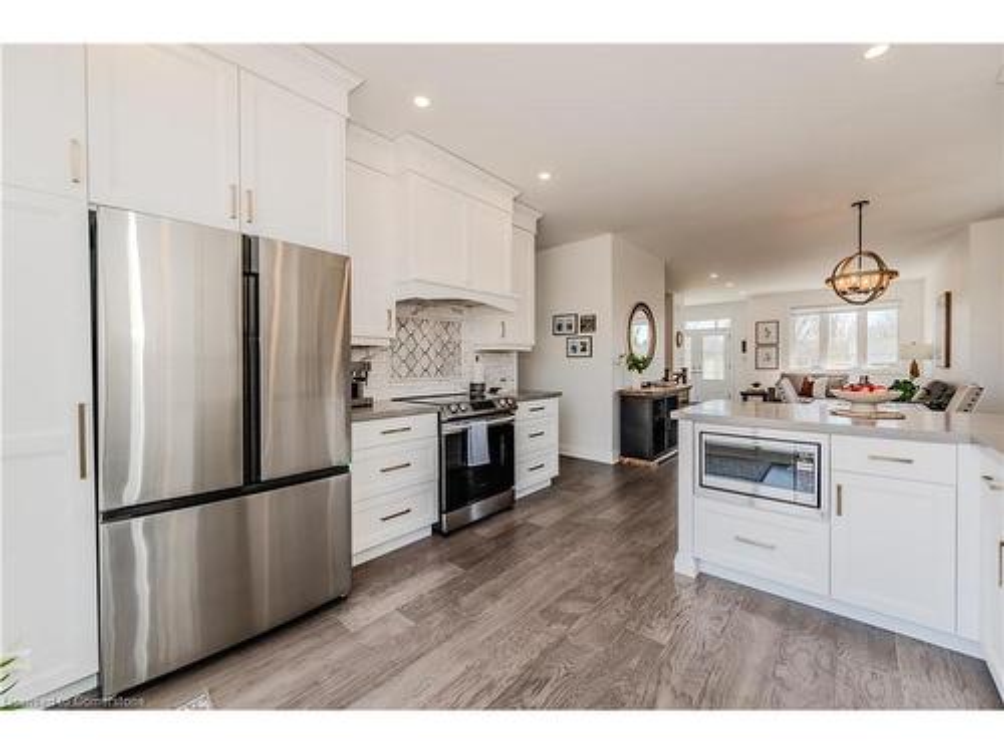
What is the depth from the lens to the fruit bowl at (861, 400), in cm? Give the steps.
Opposite edges: (833, 394), (898, 393)
Physical size across the line of sight ≈ 34.3 cm
Apparent size = √((898 − 833)² + (394 − 393)²) = 65 px
Focal length ≈ 440 px
Depth = focal length × physical size / apparent size = 440 × 34.3 / 65 = 232.2 cm
